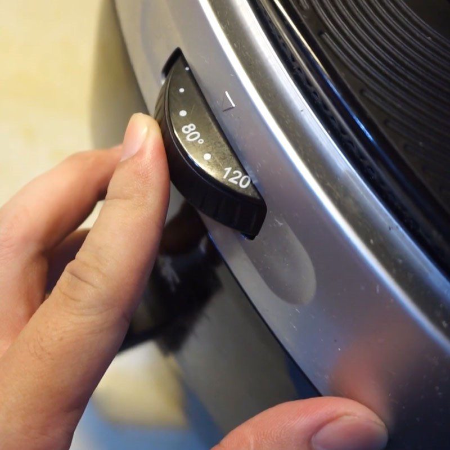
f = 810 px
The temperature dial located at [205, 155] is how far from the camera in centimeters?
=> 18.8 cm
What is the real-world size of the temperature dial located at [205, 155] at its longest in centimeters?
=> 4.2 cm
